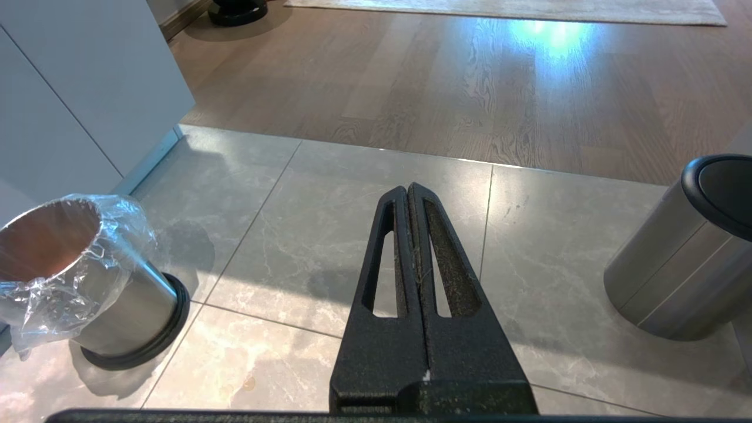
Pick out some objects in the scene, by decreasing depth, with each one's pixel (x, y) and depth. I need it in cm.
white cabinet: [110, 63]; 87.8 cm
black round base: [178, 318]; 80.3 cm
white cabinet: [46, 154]; 79.0 cm
clear plastic bag: [64, 261]; 72.8 cm
metal trash can: [140, 309]; 72.0 cm
metal trash can: [686, 273]; 62.2 cm

